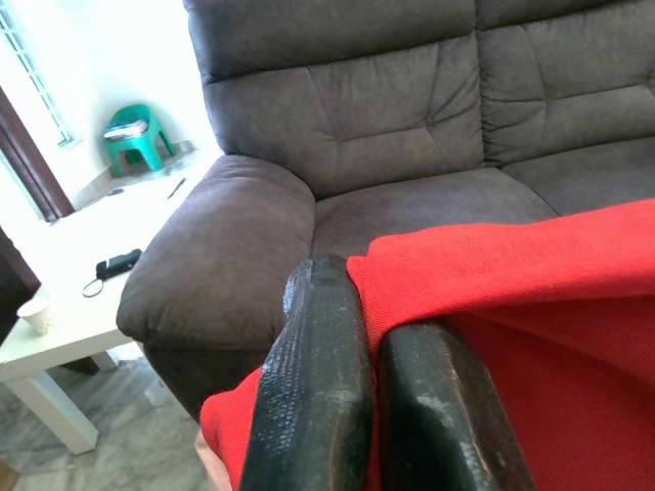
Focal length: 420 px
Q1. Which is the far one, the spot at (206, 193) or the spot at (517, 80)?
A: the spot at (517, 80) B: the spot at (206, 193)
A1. A

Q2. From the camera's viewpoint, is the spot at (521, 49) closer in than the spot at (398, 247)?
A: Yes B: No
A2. B

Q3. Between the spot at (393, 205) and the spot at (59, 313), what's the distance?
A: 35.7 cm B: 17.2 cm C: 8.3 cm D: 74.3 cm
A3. D

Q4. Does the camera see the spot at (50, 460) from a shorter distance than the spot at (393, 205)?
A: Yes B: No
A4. B

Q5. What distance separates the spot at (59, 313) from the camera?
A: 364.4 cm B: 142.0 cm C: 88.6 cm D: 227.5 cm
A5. C

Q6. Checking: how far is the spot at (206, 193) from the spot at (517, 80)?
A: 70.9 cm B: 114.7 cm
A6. A

